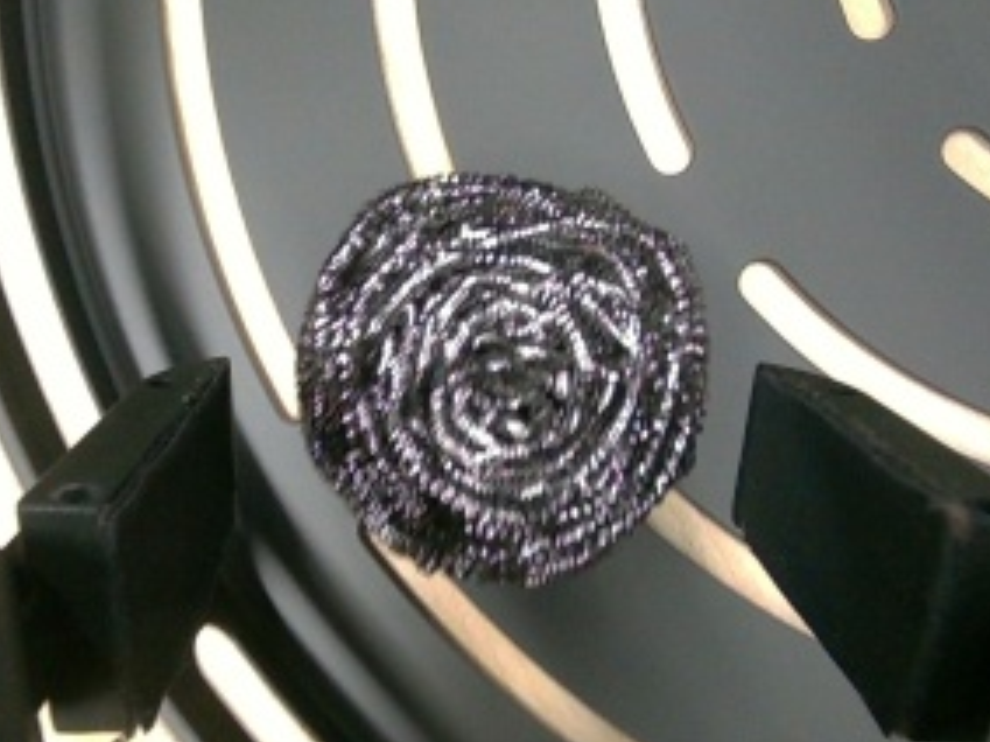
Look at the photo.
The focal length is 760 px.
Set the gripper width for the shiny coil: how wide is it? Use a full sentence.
The shiny coil is roughly 5.8cm across.
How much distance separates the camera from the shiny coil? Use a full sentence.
The photo places the shiny coil at a depth of 10.4cm.
